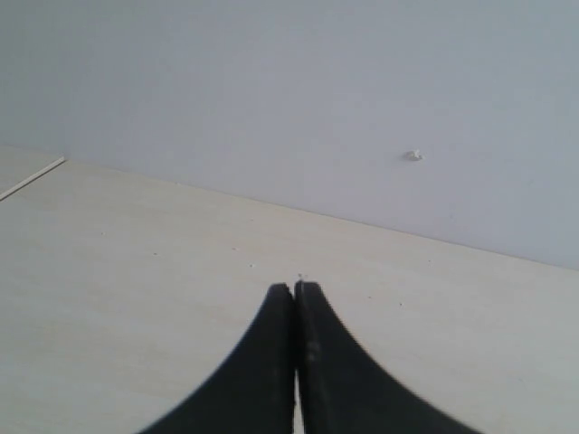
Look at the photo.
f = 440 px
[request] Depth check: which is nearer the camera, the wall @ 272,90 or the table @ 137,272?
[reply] The table
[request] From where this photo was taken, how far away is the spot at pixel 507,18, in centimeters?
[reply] 55.2 cm
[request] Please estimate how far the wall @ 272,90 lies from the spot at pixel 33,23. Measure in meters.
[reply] 0.335 m
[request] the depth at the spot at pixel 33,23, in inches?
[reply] 23.9 in
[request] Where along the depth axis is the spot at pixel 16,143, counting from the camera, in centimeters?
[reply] 69.0 cm
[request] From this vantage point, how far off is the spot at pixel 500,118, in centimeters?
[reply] 59.9 cm
